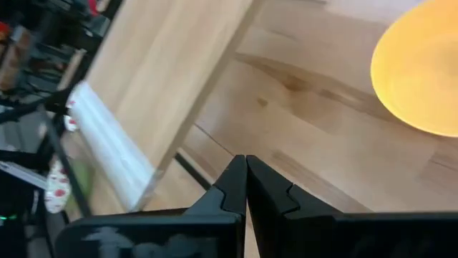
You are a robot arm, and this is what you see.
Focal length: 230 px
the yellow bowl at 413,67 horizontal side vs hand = right
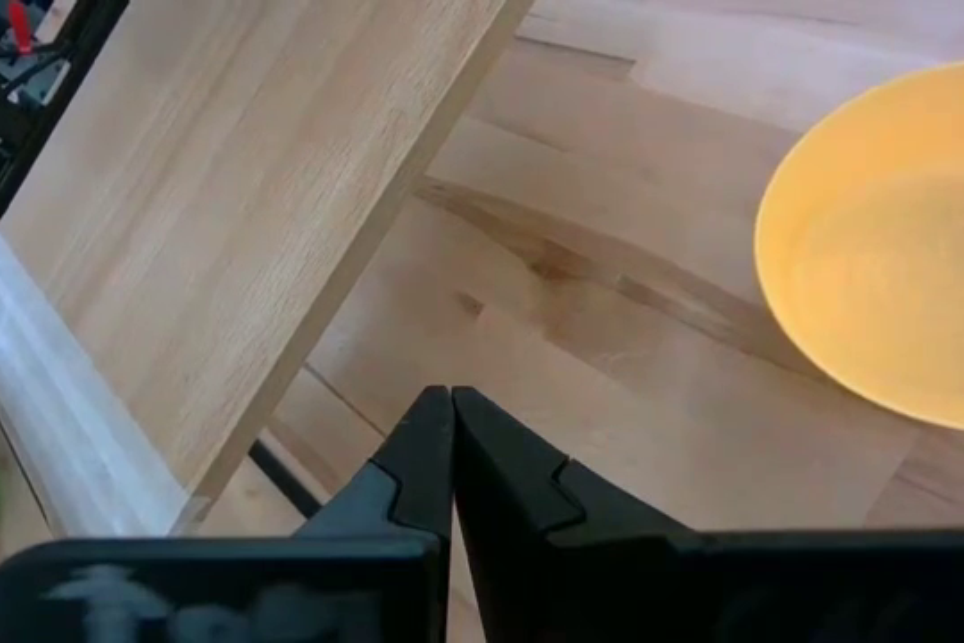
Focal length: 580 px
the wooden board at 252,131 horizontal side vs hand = left
